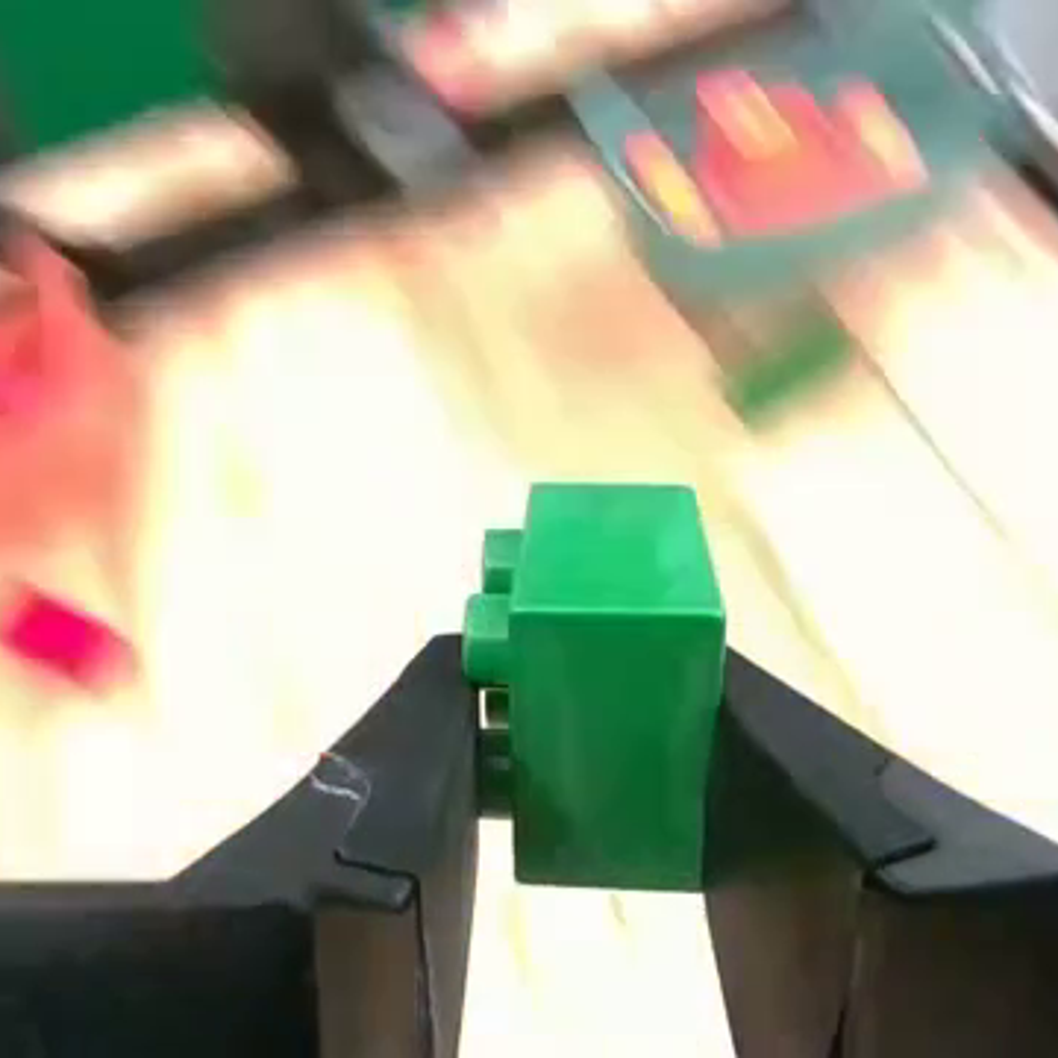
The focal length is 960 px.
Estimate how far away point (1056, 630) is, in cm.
40.4
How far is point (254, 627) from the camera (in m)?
0.484
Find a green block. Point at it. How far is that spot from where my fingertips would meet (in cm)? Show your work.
Where the fingertips would meet: at (596, 684), depth ≈ 10.9 cm
Green block: at (609, 683), depth ≈ 8.7 cm
Ahead = object depth − fingertip depth = 8.7 − 10.9 = -2.2 cm
Right of the fingertips ≈ -0.1 cm
Down from the fingertips ≈ -0.4 cm
Distance = √(ahead² + right² + down²) = √((-2.2)² + (-0.1)² + (-0.4)²) = 2.2 cm
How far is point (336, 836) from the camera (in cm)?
6.3
